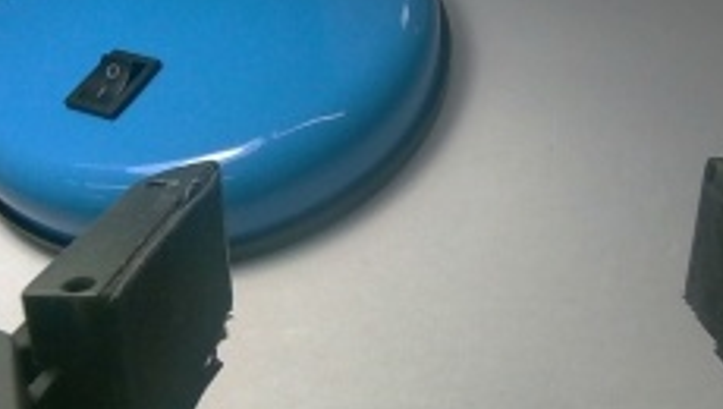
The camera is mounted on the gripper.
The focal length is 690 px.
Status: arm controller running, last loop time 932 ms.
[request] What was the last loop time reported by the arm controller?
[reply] The last loop time was 932 ms.
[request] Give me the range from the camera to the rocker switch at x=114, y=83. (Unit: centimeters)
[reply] 17.5 cm.
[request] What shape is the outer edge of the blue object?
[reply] Its outer edge is curved, as if it were part of a circle.
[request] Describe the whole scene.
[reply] A glossy blue, rounded object with a small black switch on top sits on a plain pale grey surface. Two dark gripper fingers reach in from the left and right sides of the view, with nothing held between them.
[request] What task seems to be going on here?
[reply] The gripper is open near the blue object, but it isn't clear from the photo what task it's doing.
